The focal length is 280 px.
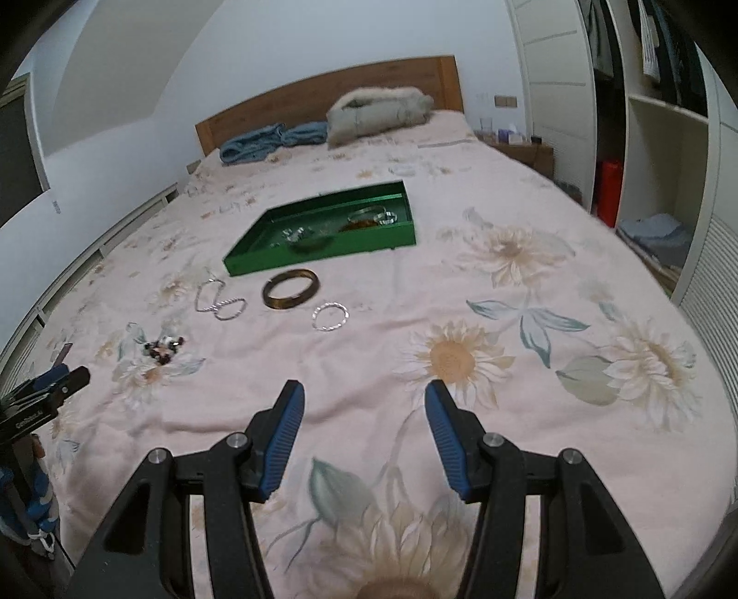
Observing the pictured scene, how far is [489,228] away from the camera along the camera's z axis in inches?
14.13

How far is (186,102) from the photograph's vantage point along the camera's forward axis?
1.395 m

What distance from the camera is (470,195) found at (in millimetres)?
471

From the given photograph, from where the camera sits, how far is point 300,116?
1497mm

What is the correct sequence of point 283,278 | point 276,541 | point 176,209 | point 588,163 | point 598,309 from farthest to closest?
point 176,209, point 588,163, point 283,278, point 598,309, point 276,541

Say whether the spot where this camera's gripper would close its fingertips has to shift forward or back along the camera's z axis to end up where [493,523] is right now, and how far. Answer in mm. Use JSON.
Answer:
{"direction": "back", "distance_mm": 85}

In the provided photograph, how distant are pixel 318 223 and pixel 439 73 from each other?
1.563m

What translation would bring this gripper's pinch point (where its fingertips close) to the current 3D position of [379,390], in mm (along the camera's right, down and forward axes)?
(10, 27, 86)

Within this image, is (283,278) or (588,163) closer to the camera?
(283,278)

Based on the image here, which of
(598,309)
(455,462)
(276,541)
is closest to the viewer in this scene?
(455,462)

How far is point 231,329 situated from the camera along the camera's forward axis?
31.9cm

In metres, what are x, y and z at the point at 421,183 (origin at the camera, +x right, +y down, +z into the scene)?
(0.124, -0.282, 0.579)

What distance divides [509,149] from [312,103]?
123.2 cm

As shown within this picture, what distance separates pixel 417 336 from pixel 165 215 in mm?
1490

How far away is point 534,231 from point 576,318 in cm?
17.5

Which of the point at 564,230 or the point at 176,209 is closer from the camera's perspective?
the point at 564,230

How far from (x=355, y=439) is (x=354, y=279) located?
0.647ft

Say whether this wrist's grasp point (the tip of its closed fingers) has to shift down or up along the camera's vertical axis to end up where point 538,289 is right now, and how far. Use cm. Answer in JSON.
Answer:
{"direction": "up", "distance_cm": 5.7}

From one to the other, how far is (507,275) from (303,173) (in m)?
0.858

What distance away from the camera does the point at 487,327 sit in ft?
0.774

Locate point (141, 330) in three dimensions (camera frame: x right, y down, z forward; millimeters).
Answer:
(-374, 34, 363)

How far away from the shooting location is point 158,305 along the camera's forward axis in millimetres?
410

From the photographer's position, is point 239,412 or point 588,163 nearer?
point 239,412

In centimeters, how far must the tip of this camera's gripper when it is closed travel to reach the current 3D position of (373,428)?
8.1

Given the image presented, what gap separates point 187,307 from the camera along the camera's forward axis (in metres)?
0.382

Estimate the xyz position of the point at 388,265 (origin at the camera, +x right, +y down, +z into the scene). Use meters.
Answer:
(0.028, -0.054, 0.346)

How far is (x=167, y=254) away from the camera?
63.3 centimetres
